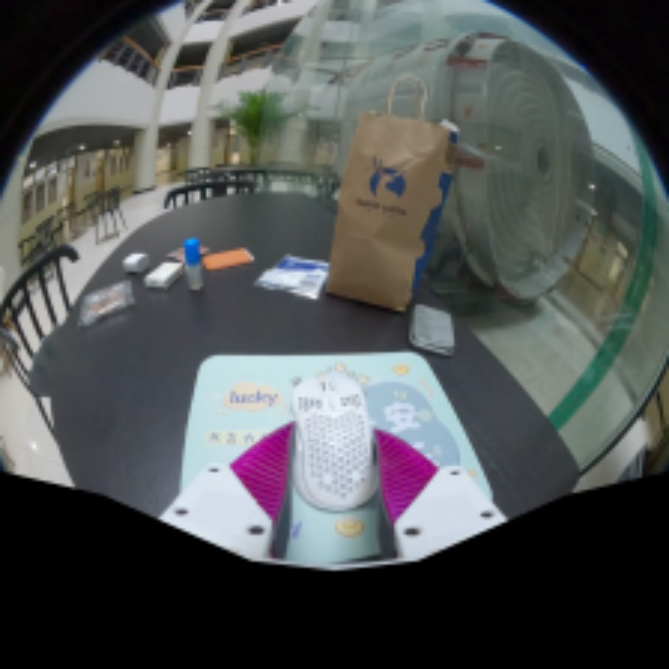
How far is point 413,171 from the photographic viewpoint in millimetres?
268

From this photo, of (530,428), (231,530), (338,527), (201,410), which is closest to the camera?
(231,530)

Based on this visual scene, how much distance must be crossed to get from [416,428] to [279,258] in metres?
0.41

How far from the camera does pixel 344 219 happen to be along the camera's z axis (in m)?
0.33

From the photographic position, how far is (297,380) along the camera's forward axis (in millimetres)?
264

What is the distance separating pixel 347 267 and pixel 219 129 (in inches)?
297.25

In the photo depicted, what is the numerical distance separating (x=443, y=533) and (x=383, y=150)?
36.1 cm

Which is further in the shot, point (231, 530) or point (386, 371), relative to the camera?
point (386, 371)

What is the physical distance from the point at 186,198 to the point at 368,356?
1573mm

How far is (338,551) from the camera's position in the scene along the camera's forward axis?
136mm

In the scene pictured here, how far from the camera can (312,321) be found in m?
0.35

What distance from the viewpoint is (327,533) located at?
0.482 ft

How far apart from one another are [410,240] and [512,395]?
0.833 ft

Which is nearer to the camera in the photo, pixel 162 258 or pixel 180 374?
pixel 180 374

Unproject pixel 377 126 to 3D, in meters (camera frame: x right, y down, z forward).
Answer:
(0.055, -0.265, 0.253)

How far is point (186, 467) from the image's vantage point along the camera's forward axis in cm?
16.8

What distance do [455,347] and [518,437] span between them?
16.1 cm

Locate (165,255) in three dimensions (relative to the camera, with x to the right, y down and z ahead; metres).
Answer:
(-0.379, -0.175, 0.477)

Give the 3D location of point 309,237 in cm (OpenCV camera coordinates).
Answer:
(-6.6, -24.4, 63.3)

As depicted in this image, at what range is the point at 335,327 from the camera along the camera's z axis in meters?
0.35

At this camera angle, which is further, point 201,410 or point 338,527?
point 201,410

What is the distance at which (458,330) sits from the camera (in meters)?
0.39

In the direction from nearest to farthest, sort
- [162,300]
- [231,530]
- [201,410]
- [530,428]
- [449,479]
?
[231,530]
[449,479]
[201,410]
[530,428]
[162,300]
